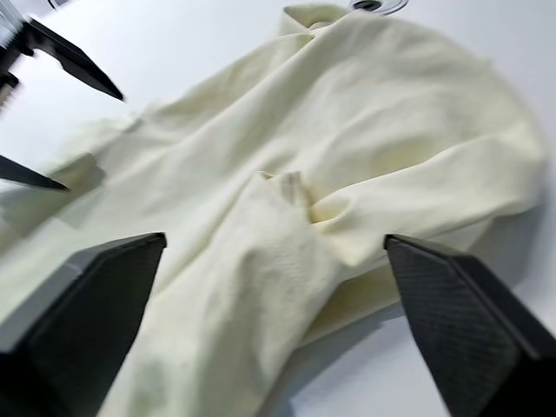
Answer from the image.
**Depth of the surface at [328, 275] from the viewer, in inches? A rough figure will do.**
4 in.

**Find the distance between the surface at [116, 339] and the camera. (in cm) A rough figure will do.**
7 cm.

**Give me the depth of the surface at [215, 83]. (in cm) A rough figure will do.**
23 cm.

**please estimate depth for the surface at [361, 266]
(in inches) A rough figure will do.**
4 in.

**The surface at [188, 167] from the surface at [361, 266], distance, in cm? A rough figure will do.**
15 cm.

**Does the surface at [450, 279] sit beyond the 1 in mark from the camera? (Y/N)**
Y.

